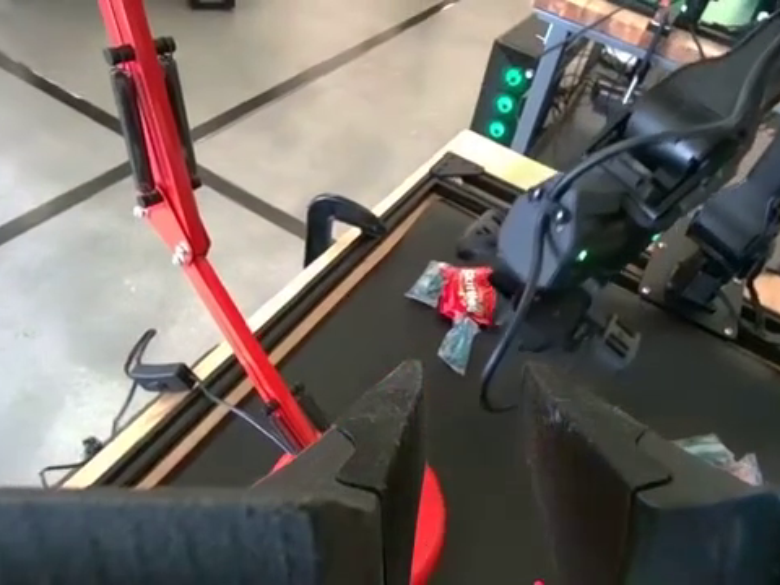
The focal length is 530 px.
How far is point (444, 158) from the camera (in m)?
0.767
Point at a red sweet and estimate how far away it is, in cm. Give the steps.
Location: (468, 293)
Opposite edges: (443, 291), (496, 298)
Apparent span = sqrt((496 - 443)^2 + (298 - 291)^2) = 53 px
Actual span: about 6.2 cm
Depth = focal length * actual span / apparent span = 530 * 6.2 / 53 = 62.0 cm
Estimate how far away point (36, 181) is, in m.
1.814
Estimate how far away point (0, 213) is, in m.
1.692
